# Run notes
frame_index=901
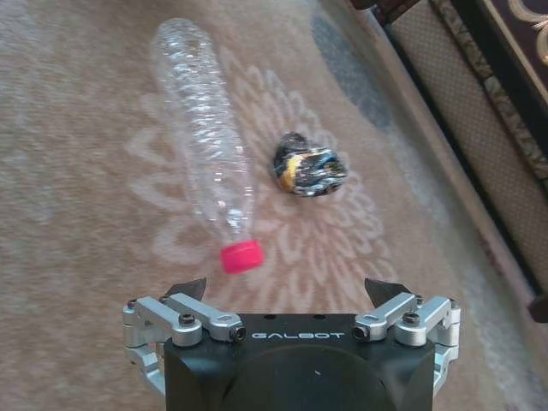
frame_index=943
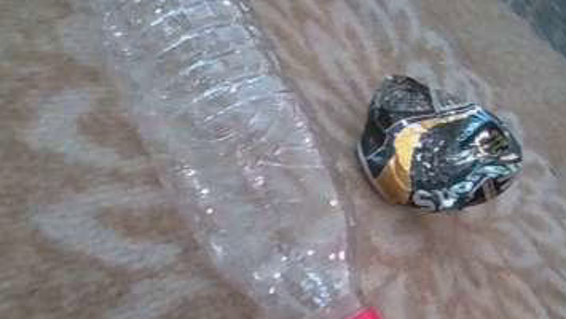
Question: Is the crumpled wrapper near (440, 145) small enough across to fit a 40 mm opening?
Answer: no

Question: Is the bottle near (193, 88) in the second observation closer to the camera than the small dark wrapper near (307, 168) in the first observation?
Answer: yes

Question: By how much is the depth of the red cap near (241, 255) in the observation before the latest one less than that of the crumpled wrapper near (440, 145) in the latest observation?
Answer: 104 mm

